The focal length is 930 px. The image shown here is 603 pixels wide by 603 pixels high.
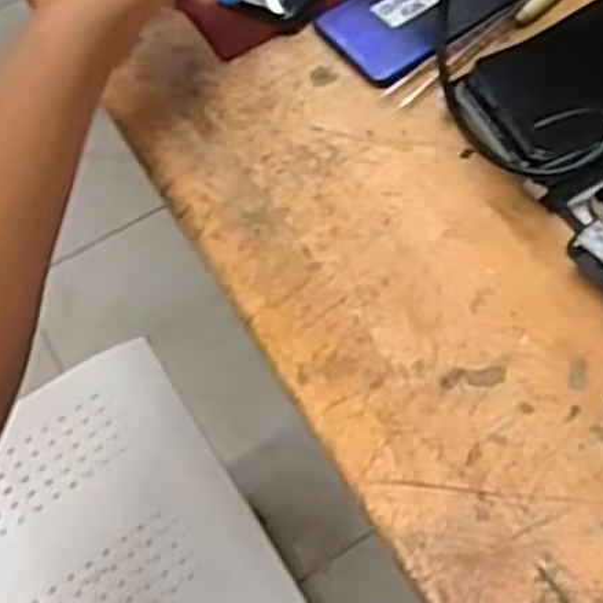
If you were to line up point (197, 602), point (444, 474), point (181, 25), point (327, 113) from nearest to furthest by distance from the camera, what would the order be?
point (444, 474)
point (327, 113)
point (181, 25)
point (197, 602)

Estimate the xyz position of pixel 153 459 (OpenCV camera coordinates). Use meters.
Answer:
(-0.111, 0.120, 0.750)

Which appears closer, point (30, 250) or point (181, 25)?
point (30, 250)

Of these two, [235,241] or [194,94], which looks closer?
[235,241]

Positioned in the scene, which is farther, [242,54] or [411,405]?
[242,54]

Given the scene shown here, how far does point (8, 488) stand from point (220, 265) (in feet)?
1.197

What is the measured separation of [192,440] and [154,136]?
29.1 cm

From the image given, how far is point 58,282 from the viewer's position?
1.334 meters

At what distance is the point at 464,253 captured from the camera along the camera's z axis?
0.468 metres

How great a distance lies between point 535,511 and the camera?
398 mm

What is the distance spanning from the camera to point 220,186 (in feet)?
1.685

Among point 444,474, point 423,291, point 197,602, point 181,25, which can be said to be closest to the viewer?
point 444,474

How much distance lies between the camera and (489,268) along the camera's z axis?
0.462 m

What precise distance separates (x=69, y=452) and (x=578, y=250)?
0.475m

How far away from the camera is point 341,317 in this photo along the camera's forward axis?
46.0 cm

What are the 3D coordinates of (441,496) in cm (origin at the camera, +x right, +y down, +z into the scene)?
(6.2, 8.4, 40.8)

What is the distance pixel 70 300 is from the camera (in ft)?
4.404

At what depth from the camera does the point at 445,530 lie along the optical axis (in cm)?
40.0

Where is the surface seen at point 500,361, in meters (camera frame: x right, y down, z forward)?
(0.095, 0.028, 0.434)

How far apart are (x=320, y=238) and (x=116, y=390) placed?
0.353 m

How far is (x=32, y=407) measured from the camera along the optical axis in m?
0.794

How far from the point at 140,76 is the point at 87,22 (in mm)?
140

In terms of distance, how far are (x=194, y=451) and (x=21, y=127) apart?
0.383m
